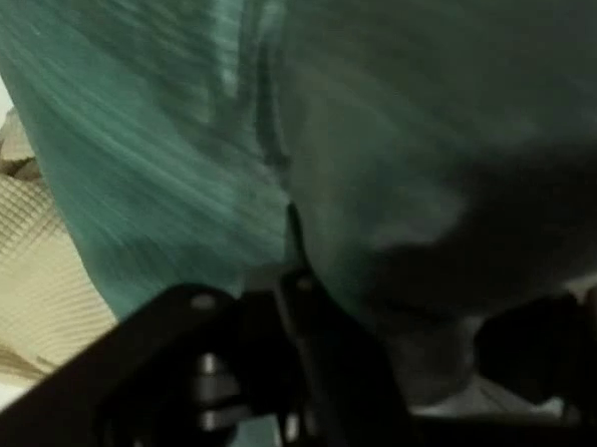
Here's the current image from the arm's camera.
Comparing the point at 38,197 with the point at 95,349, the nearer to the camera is the point at 95,349.
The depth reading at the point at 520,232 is 11.4 centimeters.
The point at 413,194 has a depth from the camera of 11.6 centimeters.
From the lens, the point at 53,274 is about 57.2 centimeters away.
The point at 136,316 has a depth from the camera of 11.6 centimeters.
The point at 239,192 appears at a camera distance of 14.7 centimeters.
